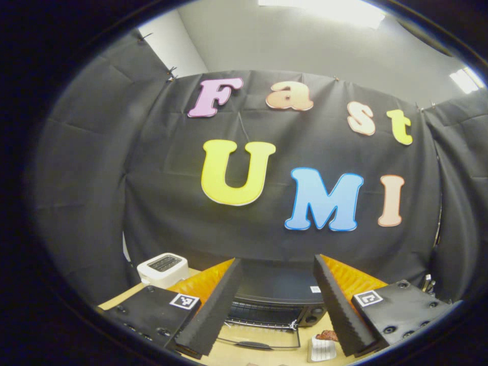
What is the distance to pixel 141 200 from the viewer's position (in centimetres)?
80.9

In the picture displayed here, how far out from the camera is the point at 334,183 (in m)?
0.653

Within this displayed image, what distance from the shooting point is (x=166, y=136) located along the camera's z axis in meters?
0.837

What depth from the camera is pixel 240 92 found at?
0.804 m

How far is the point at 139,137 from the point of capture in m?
0.845

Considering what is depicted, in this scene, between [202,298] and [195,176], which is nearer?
[202,298]

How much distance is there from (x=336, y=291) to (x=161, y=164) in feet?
3.036

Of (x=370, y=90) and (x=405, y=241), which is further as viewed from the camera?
(x=370, y=90)

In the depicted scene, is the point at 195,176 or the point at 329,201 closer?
the point at 329,201

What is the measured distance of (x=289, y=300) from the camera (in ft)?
1.061

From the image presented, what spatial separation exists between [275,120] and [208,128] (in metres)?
0.344

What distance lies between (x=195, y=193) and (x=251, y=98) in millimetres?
629

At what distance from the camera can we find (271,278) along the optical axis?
1.515ft

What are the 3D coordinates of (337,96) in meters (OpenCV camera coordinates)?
(0.499, -0.572, 0.683)

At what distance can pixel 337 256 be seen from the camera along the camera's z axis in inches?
23.88

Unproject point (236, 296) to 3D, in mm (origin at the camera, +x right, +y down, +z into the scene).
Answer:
(-38, 353, 347)

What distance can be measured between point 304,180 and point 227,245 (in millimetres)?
494
